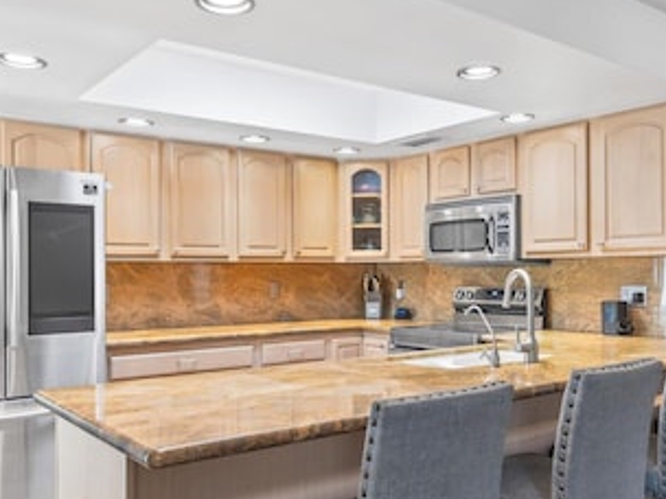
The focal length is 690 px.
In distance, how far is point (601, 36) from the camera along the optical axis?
8.70 feet

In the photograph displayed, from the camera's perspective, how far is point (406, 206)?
497 centimetres

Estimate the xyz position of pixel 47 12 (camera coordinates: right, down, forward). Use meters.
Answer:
(-0.93, -0.78, 2.34)

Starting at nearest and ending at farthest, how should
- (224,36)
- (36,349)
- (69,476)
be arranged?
(69,476) → (224,36) → (36,349)

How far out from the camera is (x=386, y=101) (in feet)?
14.9

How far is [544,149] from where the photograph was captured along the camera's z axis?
4.03 meters

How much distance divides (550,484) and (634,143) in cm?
218

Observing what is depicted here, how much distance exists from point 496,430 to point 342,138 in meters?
3.08

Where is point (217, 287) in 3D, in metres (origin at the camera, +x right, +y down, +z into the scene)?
(-0.81, 0.28, 5.00)

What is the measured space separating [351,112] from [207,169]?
1011 mm

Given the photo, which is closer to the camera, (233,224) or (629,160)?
(629,160)

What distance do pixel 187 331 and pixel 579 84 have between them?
2804 mm

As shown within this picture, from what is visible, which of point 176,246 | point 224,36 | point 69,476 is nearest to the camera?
point 69,476

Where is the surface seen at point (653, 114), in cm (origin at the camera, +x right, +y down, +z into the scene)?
(165, -69, 344)

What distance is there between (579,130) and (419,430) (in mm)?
2875

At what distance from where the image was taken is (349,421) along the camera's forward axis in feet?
5.49

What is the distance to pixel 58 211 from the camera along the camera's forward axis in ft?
11.3

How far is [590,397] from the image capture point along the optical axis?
1.84 m

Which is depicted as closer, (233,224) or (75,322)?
(75,322)

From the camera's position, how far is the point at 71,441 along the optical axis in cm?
197

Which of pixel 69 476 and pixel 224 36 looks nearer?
pixel 69 476

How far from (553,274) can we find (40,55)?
10.5 feet

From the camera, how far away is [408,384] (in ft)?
7.19
